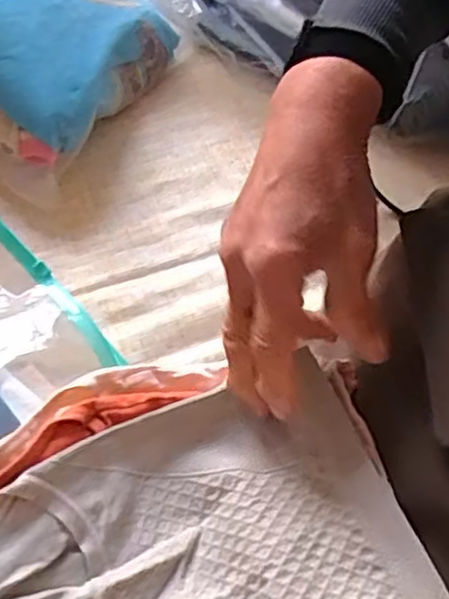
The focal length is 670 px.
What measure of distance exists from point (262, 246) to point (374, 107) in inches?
3.95

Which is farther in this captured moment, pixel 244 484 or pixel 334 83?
pixel 244 484

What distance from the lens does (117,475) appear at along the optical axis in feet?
1.274

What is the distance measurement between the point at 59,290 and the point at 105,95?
0.174 meters

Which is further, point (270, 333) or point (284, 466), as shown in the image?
point (284, 466)

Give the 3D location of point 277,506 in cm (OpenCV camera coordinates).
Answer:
(2.5, 10.4, 37.9)

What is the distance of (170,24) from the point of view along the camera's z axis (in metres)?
0.586

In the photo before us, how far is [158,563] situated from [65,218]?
0.254 m

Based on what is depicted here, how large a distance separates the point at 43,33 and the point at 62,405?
0.289m

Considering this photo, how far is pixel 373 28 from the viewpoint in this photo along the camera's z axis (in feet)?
1.173

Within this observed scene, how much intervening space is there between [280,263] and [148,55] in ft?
1.031

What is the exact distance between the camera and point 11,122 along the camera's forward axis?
0.480m

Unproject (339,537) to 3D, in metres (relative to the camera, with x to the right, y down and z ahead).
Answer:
(0.055, 0.114, 0.369)

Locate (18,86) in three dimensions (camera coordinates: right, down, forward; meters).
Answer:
(-0.154, -0.158, 0.474)

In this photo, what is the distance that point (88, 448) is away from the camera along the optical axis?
382 mm

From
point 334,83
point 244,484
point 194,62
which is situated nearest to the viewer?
point 334,83

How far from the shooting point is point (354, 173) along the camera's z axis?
0.352 meters

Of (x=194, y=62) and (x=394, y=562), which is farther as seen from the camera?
(x=194, y=62)

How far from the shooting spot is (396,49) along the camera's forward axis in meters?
0.367

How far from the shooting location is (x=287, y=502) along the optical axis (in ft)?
1.254

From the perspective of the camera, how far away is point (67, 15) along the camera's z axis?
507mm

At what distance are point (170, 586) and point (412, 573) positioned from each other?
11.6 centimetres

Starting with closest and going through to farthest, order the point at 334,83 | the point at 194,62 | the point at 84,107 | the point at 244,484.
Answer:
the point at 334,83
the point at 244,484
the point at 84,107
the point at 194,62
